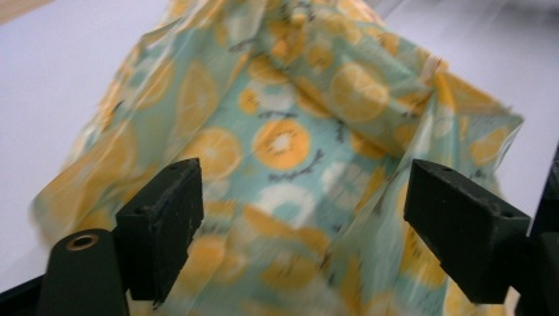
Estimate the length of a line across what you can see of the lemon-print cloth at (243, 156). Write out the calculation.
Real span ≈ 29.6 cm
Endpoints: (70, 156), (500, 158)
Apparent span = √((500 − 70)² + (158 − 156)²) = 430 px
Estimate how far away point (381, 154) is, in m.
0.234
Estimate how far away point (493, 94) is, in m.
0.279
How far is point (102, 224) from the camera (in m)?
0.127
